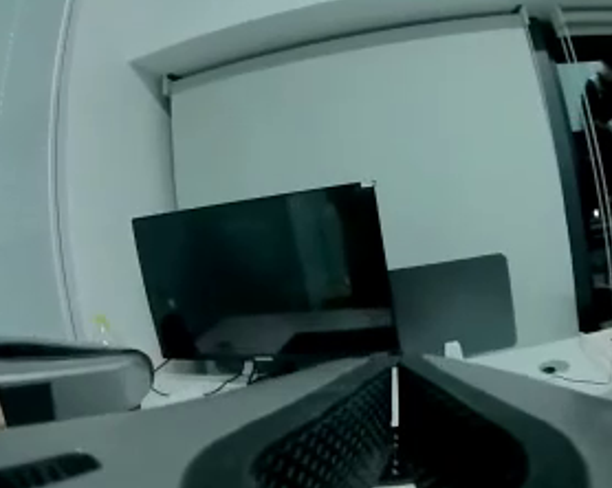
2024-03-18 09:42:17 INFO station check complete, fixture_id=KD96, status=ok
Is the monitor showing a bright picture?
No, it's dark.
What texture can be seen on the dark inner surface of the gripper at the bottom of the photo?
It has a grid-like pattern of small raised bumps.
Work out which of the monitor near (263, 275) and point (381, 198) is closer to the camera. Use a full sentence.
The nearer to the camera, of the monitor near (263, 275) and point (381, 198), is the monitor near (263, 275).
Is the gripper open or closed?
It looks closed, or nearly so.
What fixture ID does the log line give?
KD96
